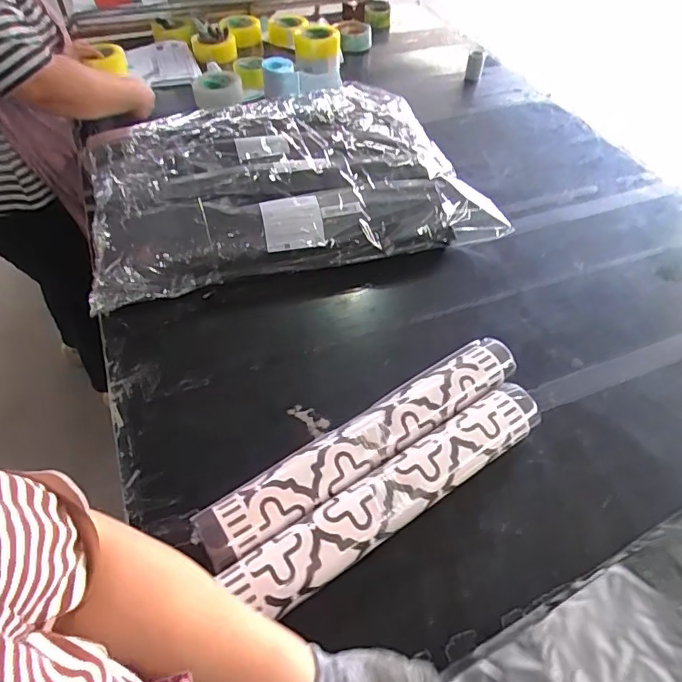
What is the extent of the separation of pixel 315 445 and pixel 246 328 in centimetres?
26.6

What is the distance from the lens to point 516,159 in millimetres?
1060

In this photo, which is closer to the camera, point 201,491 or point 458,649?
point 458,649

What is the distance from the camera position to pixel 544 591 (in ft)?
1.938

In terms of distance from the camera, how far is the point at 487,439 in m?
0.648

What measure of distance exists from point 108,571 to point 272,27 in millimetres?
1315

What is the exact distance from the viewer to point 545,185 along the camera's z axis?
1.018m

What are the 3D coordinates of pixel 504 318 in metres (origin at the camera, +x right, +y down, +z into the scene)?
(0.267, -0.036, 0.831)

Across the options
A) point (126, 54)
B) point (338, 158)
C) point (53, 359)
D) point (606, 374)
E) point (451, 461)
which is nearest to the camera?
point (451, 461)

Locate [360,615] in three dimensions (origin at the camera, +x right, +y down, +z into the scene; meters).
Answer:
(0.022, 0.305, 0.568)

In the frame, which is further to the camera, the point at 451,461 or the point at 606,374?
the point at 606,374

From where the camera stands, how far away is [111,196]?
0.799 m

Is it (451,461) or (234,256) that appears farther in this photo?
(234,256)

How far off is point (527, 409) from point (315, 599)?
0.356 m

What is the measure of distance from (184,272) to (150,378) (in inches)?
7.62

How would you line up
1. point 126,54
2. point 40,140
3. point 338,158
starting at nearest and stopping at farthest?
point 338,158 → point 40,140 → point 126,54

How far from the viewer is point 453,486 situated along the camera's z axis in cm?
63.0

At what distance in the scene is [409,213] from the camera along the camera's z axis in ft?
2.855

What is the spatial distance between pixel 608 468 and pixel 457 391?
224 millimetres

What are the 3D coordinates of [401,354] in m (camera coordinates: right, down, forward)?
(0.094, 0.021, 0.792)

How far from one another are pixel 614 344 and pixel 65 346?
5.039 feet

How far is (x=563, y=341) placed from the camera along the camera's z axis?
811 millimetres

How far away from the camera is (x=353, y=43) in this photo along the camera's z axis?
4.193ft
